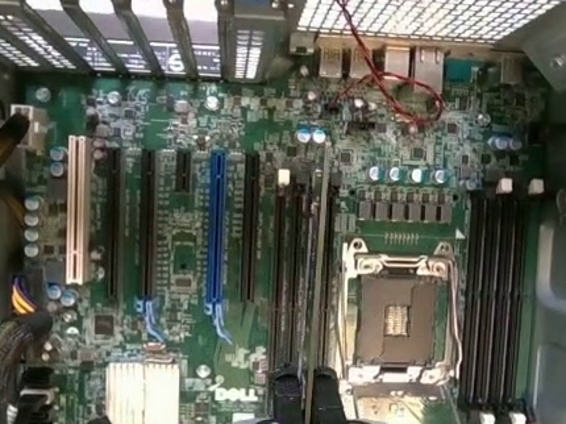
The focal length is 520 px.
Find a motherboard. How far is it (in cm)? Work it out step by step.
Pixel: (224, 235)
Opposite edges: (24, 262), (532, 253)
Span in pixels = √((532 - 24)² + (262 - 253)²) = 508 px
True span ≈ 31.8 cm
Distance = focal length × true span / span in pixels = 520 × 31.8 / 508 = 32.6 cm
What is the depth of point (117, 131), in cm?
31.0
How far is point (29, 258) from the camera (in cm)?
31.1
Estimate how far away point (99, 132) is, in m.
0.31
